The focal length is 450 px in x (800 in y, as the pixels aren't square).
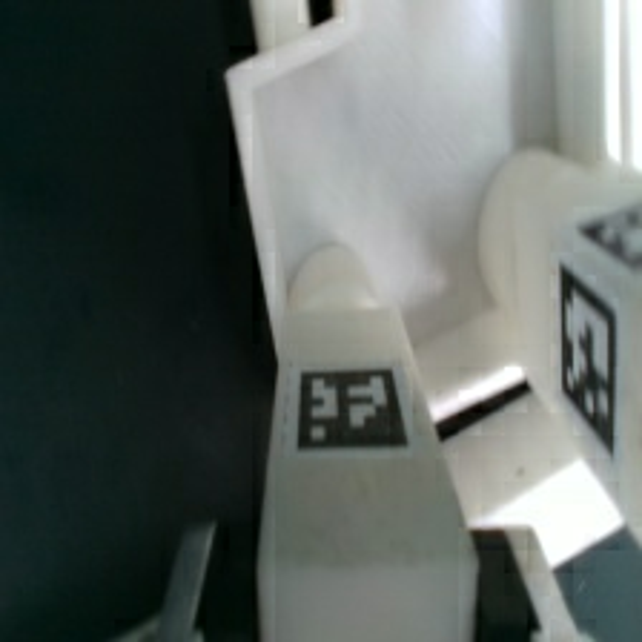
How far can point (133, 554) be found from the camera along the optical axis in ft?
0.558

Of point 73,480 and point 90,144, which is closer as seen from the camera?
point 90,144

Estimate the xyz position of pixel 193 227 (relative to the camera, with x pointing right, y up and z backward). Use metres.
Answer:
(-0.044, 0.016, -0.149)

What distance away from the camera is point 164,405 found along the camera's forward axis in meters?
0.160

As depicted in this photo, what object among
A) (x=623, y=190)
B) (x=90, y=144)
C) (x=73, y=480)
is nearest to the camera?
(x=623, y=190)

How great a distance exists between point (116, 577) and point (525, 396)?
0.161m

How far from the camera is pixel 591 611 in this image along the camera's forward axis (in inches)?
7.50

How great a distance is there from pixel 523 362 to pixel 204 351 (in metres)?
0.104

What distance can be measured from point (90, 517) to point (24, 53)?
0.299ft

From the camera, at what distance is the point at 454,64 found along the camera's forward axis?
146 millimetres

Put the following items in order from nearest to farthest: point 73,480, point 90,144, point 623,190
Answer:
point 623,190
point 90,144
point 73,480

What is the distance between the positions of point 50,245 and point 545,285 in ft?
0.489

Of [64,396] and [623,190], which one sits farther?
[64,396]

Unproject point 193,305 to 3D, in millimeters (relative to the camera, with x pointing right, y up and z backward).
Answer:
(-45, 2, -154)

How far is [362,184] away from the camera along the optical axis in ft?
0.495

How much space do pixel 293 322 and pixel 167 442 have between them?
0.275ft

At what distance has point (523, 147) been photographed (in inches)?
6.00

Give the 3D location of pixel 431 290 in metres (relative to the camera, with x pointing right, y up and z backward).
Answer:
(0.037, 0.005, -0.159)

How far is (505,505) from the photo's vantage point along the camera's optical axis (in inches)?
5.91

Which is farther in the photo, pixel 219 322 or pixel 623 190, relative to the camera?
pixel 219 322

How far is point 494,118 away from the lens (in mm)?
150

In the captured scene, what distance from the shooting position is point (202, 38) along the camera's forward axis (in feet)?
0.455

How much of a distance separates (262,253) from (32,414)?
9.4 cm
